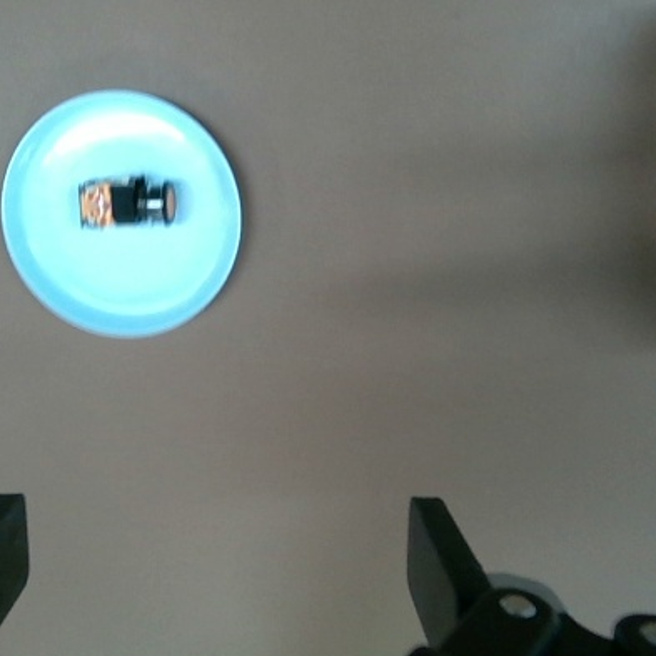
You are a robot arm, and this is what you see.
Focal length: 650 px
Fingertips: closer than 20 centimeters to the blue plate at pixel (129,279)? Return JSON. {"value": false}
